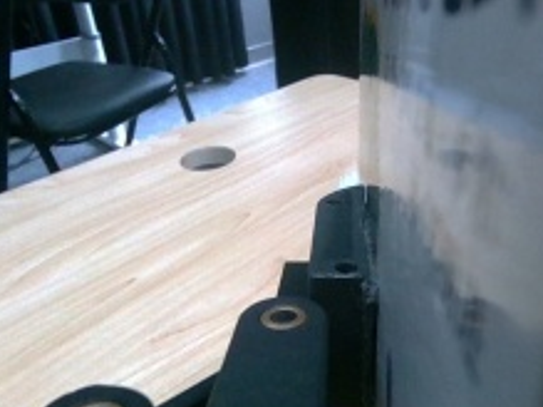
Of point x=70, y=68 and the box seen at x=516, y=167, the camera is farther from point x=70, y=68.
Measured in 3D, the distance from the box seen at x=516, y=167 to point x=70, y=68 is 1501 mm.
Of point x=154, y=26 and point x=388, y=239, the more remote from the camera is point x=154, y=26.
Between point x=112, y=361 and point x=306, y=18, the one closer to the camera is point x=112, y=361.
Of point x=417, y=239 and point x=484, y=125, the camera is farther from point x=417, y=239.
